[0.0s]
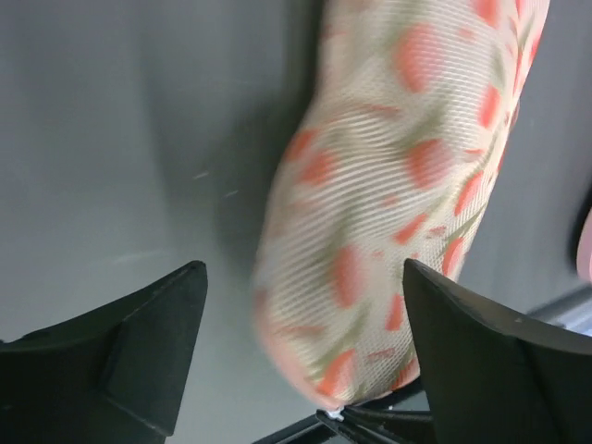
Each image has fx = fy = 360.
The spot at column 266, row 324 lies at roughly 171 mm from the camera.
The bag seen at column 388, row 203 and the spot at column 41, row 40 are 167 mm apart.
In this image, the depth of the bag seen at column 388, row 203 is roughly 174 mm.
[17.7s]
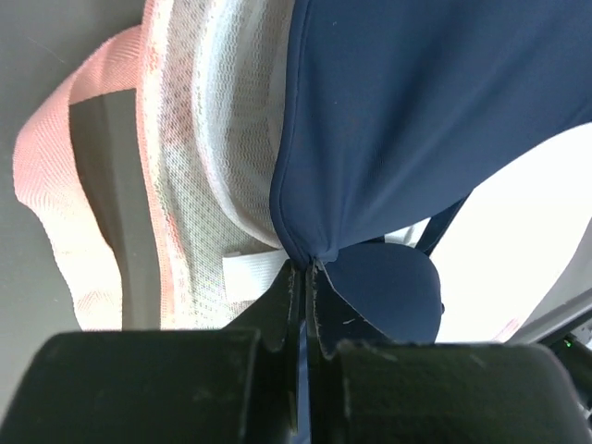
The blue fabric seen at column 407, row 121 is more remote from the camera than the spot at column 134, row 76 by 32 mm.
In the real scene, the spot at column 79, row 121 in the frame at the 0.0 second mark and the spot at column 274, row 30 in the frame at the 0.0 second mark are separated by 109 mm, point to point.
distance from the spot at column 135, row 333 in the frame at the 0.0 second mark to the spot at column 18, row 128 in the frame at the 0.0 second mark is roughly 125 mm
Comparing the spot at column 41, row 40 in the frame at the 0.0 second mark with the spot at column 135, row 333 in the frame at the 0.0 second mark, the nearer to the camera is the spot at column 135, row 333 in the frame at the 0.0 second mark.
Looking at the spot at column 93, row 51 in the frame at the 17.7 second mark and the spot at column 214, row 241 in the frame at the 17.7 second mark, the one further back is the spot at column 214, row 241 in the frame at the 17.7 second mark.
